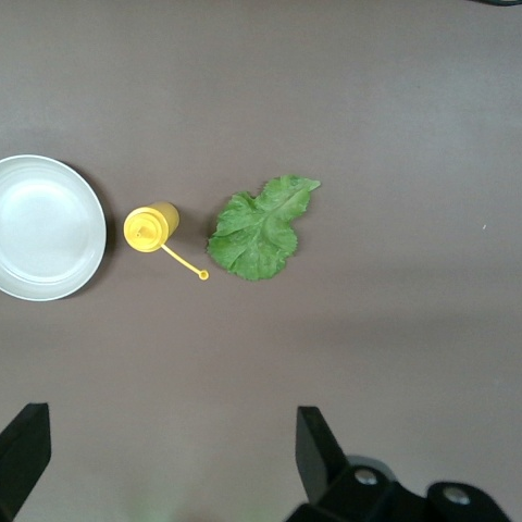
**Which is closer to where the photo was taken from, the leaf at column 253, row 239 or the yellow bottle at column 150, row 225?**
The yellow bottle.

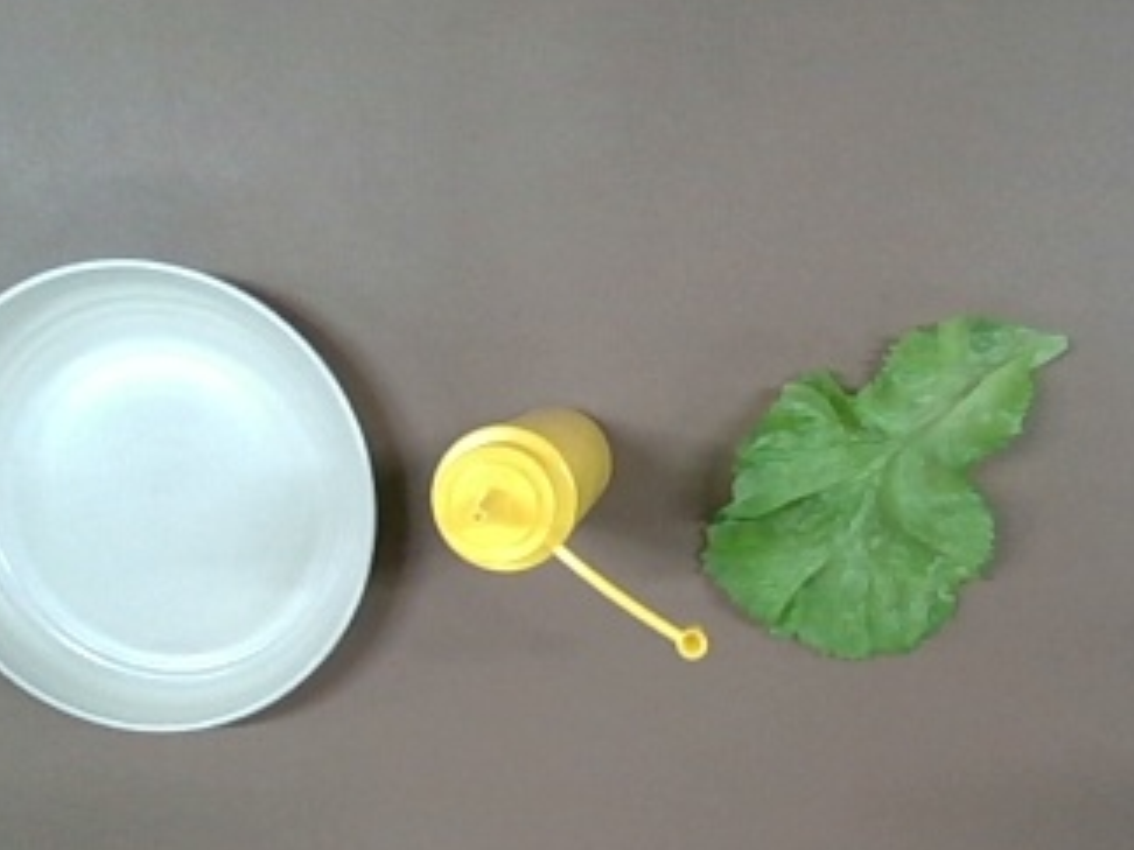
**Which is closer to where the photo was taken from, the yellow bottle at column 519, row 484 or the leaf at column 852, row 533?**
The yellow bottle.

